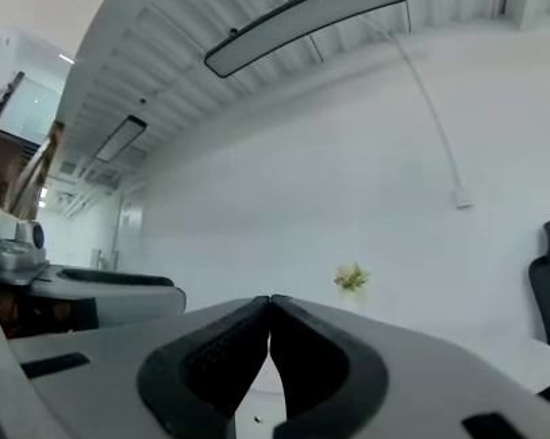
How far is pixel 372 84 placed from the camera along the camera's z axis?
1.060 m

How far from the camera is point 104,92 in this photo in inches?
54.97

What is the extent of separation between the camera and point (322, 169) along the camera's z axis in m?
1.163

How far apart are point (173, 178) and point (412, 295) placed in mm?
2279

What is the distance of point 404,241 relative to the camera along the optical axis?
34.41 inches

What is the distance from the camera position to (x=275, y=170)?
1.349 metres

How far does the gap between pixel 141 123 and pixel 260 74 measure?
1204 mm

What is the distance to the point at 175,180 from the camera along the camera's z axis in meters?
2.032

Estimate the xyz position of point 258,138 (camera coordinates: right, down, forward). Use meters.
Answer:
(-0.127, -0.630, 1.488)

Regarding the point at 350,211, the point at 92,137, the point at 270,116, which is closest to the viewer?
the point at 350,211

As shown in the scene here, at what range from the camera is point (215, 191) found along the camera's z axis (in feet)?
5.362

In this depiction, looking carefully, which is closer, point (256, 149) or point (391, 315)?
point (391, 315)

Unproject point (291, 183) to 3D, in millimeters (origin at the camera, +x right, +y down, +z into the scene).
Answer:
(104, -230, 1265)

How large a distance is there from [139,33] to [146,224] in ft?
6.526

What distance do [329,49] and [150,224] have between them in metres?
2.507

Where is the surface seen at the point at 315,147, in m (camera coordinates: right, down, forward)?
(0.259, -0.449, 1.211)

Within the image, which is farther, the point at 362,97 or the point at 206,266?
the point at 206,266

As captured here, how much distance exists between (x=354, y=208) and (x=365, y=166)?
0.241 m

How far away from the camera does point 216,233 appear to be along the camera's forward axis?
1537 millimetres

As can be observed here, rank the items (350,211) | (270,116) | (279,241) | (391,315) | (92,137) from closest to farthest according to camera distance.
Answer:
(391,315), (350,211), (279,241), (270,116), (92,137)

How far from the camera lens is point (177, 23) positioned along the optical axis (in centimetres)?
91.8

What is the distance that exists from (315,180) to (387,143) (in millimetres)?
459

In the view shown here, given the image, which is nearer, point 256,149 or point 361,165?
point 361,165
